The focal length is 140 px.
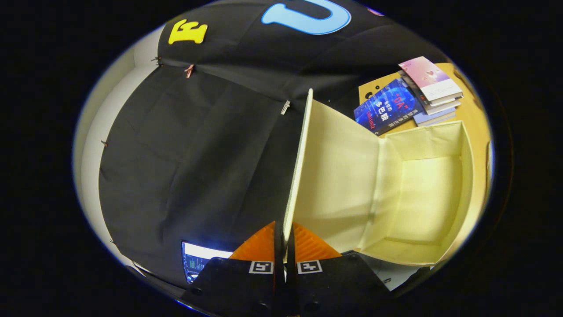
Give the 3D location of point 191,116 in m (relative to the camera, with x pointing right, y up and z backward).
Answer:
(-0.530, 0.313, -0.659)

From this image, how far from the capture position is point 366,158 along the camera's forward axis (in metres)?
0.230

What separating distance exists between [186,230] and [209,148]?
0.585 meters

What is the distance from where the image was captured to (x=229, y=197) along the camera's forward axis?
2.397 ft

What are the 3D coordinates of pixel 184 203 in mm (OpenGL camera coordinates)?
(-564, -250, -638)

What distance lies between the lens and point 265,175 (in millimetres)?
802

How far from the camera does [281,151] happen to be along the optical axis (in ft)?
2.733

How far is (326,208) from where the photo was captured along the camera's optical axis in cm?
17.6

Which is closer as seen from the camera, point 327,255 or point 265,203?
point 327,255

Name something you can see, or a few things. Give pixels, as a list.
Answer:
- light wooden bench [472, 112]
- plain white wall [90, 145]
- storage box [466, 145]
- lit screen [197, 259]

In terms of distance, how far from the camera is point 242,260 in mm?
64

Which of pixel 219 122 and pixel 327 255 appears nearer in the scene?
pixel 327 255

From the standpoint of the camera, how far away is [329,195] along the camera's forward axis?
0.181m

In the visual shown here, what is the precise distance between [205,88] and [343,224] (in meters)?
0.987

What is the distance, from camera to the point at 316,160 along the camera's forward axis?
0.180m

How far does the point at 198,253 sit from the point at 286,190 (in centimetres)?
64.4

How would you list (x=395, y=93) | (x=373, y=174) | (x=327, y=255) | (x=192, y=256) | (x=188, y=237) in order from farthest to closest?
(x=188, y=237) → (x=192, y=256) → (x=395, y=93) → (x=373, y=174) → (x=327, y=255)

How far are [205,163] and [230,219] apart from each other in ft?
1.249
